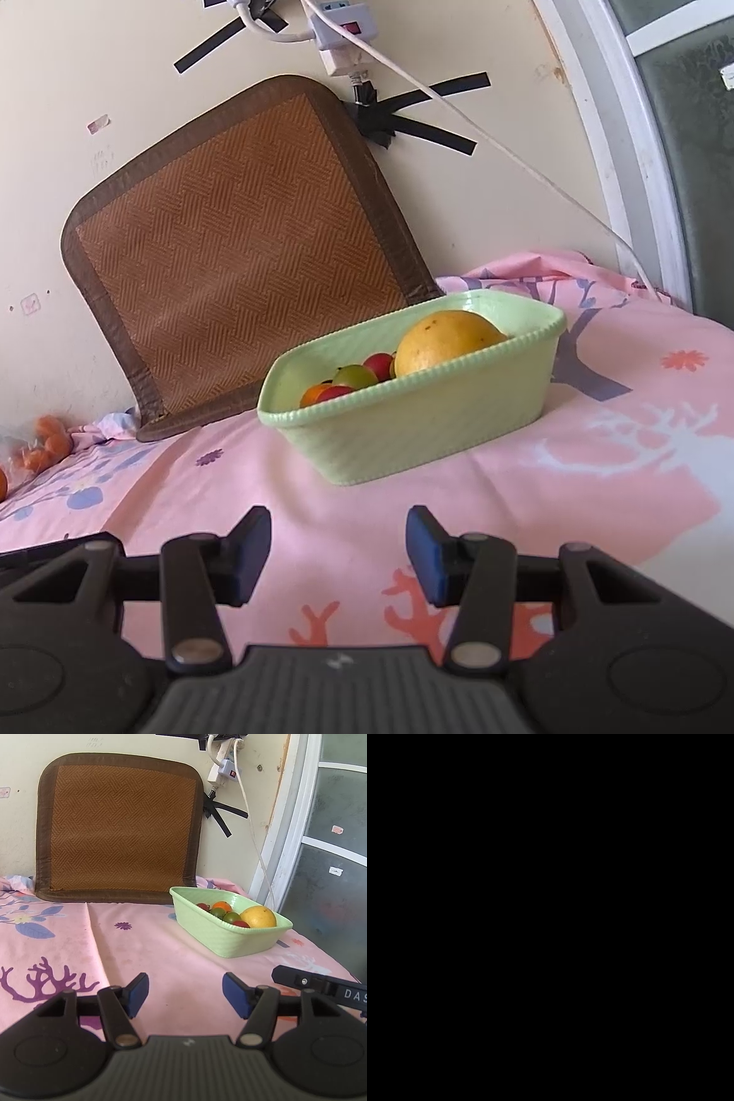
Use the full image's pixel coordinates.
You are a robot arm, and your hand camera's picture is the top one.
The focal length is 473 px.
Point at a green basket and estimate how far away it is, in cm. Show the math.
Position in the image: (410, 429)
Edge pixels: (279, 432), (560, 336)
Apparent size = sqrt((560 - 279)**2 + (432 - 336)**2) = 297 px
Actual size ~ 14.7 cm
Distance = focal length * actual size / apparent size = 473 * 14.7 / 297 = 23.4 cm
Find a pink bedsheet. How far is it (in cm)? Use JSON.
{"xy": [630, 441], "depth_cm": 19.0}
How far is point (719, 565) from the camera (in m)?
0.111
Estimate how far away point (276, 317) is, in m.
0.522
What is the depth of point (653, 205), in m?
0.376
